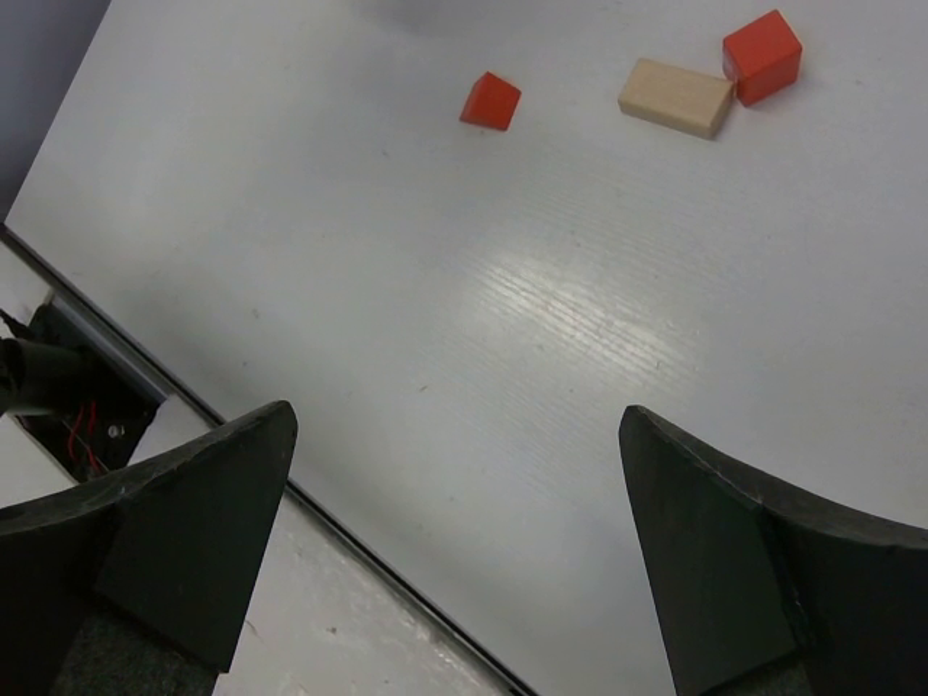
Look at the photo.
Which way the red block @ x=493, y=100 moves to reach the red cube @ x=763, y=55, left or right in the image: right.
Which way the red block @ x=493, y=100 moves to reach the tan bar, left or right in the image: right.
